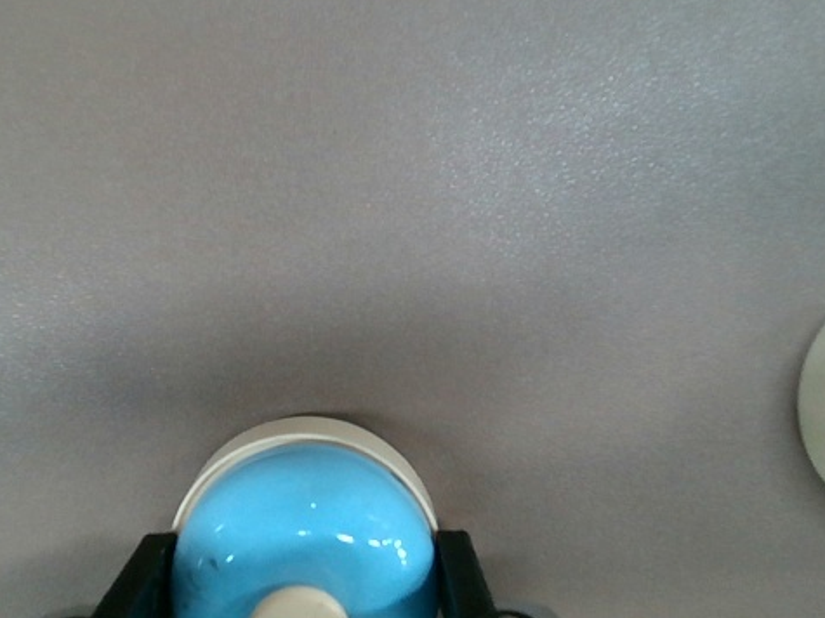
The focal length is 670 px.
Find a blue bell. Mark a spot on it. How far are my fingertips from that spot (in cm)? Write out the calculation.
Where the fingertips would meet: pixel (305, 561), depth ≈ 16.4 cm
Blue bell: pixel (297, 591), depth ≈ 11.9 cm
Ahead = object depth - fingertip depth = 11.9 - 16.4 = -4.5 cm
Right of the fingertips ≈ 0.2 cm
Down from the fingertips ≈ -1.1 cm
Total distance = sqrt(ahead^2 + right^2 + down^2) = sqrt((-4.5)^2 + 0.2^2 + (-1.1)^2) = 4.6 cm
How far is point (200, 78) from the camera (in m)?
0.159
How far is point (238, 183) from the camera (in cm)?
16.0
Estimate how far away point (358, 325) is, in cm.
16.1
